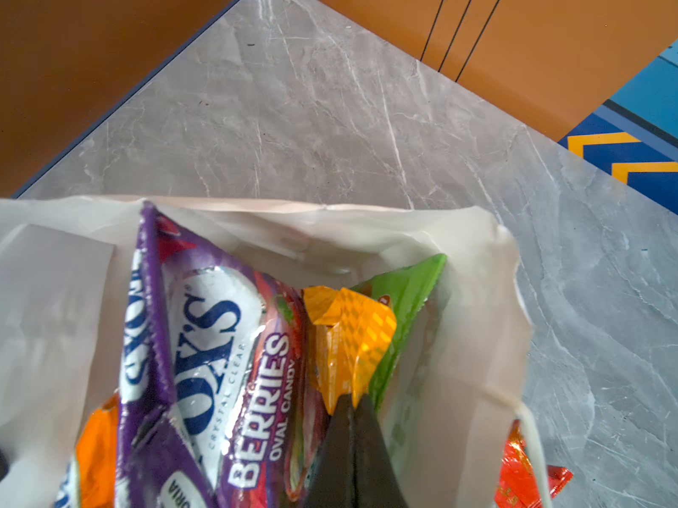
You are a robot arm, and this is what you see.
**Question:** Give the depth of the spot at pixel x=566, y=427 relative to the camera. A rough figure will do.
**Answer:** 13 inches

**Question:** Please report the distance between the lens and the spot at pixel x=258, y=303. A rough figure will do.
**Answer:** 4 inches

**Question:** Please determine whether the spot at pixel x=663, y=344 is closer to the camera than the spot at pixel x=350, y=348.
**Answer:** no

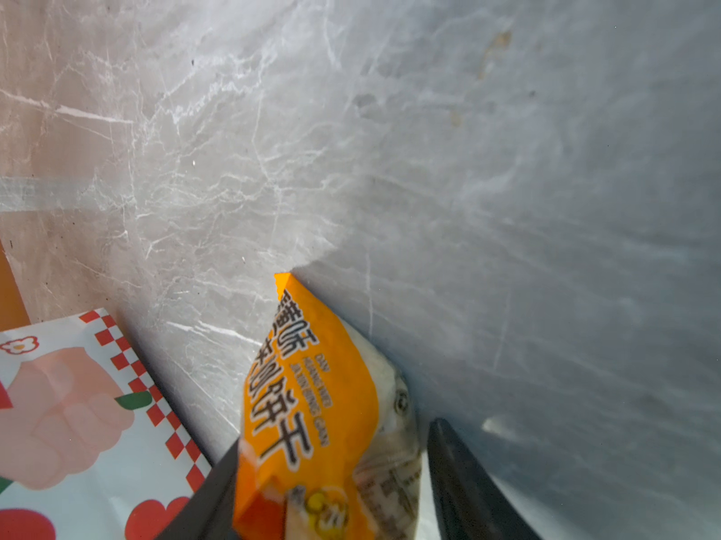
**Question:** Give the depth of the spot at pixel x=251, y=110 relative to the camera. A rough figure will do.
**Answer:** 5 inches

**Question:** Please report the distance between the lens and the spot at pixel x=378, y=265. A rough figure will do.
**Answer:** 4 inches

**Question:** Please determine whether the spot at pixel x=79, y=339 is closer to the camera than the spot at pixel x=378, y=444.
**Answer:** no

